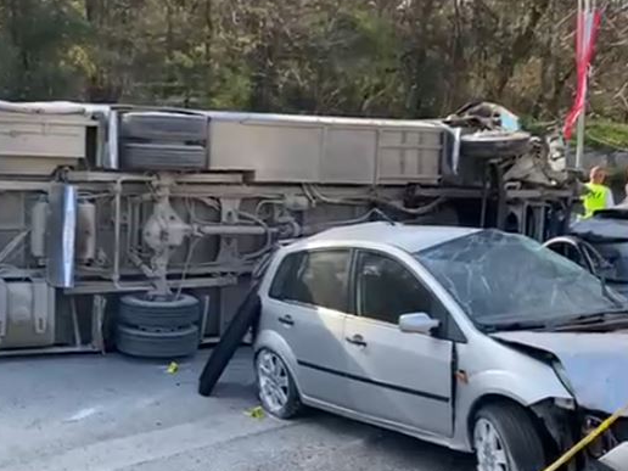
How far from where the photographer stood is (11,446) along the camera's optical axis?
24.0 feet

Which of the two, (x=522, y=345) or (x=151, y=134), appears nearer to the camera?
(x=522, y=345)

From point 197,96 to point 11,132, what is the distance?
1485cm

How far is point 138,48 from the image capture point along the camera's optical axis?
2359 cm

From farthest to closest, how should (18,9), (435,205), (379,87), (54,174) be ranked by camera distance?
(379,87), (18,9), (435,205), (54,174)

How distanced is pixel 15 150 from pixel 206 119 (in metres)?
1.93

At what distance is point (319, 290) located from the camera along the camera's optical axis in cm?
799

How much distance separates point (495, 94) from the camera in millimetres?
29224

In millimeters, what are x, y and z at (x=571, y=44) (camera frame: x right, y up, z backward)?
(6753, 5026, -28241)

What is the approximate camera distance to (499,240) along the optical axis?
25.7 ft

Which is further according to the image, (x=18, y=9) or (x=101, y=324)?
(x=18, y=9)

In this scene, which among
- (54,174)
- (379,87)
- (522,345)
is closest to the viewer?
(522,345)

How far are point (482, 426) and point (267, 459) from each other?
5.11 feet

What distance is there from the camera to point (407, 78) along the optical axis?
90.0ft

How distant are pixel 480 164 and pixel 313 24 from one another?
13.6 m

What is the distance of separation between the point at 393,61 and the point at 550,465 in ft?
70.8

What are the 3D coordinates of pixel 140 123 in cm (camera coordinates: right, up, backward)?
(-170, 110, -1026)

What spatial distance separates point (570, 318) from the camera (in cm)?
693

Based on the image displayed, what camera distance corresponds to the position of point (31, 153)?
32.5ft

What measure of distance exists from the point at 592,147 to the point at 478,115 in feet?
52.8

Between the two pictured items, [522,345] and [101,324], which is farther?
[101,324]

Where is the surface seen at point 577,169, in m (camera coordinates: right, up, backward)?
(3.35, 0.84, -13.66)

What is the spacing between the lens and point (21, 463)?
22.8ft
